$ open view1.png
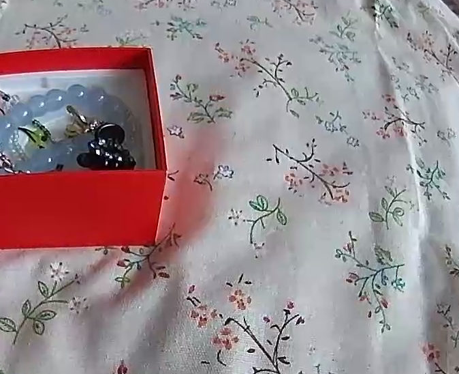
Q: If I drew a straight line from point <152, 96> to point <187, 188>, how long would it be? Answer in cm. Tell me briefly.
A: About 5.7 centimetres.
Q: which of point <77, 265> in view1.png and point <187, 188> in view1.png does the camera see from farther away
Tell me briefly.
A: Point <187, 188> in view1.png is further away.
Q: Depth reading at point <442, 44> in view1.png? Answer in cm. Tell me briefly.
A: I'd estimate 38.9 centimetres.
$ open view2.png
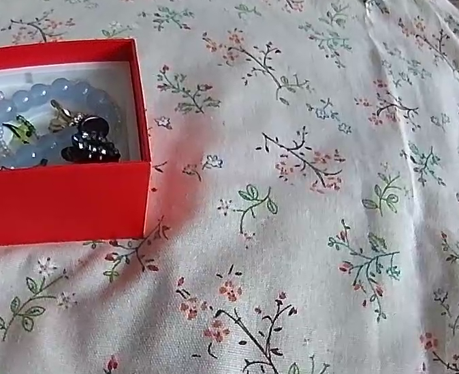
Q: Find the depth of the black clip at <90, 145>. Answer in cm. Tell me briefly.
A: Somewhere near 17.6 centimetres.
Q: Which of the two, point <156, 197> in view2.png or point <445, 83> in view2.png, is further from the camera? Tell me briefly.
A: Point <445, 83> in view2.png is the more distant one.
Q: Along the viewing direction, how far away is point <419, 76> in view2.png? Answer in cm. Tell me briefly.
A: 34.3 centimetres.
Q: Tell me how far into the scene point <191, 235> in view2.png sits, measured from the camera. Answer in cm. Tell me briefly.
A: About 20.7 centimetres.
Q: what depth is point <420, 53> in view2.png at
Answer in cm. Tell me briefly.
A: I'd say 36.4 centimetres.
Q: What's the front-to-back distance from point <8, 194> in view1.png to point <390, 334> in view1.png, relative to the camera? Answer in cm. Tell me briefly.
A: 4.7 centimetres.
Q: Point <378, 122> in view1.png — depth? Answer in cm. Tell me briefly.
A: That's 30.9 centimetres.
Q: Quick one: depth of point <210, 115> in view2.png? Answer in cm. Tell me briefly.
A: 26.5 centimetres.
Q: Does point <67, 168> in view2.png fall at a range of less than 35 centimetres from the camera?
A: yes
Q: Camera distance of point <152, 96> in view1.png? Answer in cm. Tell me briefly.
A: Looks like 20.6 centimetres.
